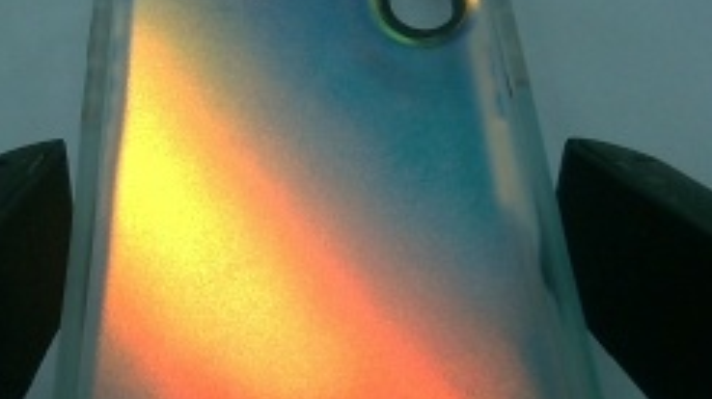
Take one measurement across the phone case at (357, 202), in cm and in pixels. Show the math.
True span ≈ 6.8 cm
Edge pixels: (79, 202), (554, 202)
Span in the image = 554 - 79 = 475 px
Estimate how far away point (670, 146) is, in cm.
11.4
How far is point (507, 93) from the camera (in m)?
0.097
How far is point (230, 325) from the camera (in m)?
0.082
